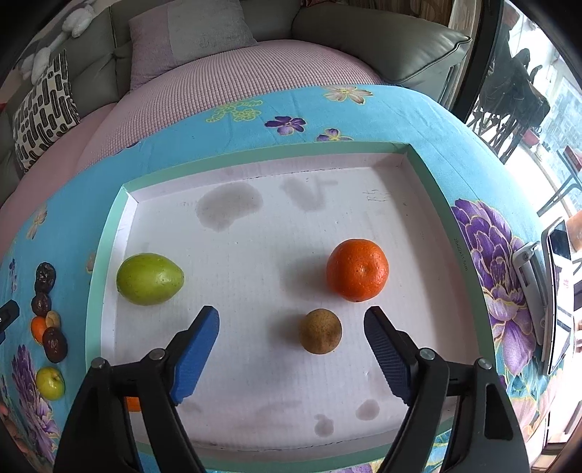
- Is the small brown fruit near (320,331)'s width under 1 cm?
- no
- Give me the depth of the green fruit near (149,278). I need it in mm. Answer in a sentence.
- The z-distance from the camera to the green fruit near (149,278) is 127 mm.
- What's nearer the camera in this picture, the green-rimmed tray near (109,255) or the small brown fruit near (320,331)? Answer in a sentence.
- Of the two, the green-rimmed tray near (109,255) and the small brown fruit near (320,331), the one nearest the camera is the small brown fruit.
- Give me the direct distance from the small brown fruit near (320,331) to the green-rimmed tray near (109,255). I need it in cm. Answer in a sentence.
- The small brown fruit near (320,331) and the green-rimmed tray near (109,255) are 19.1 cm apart.
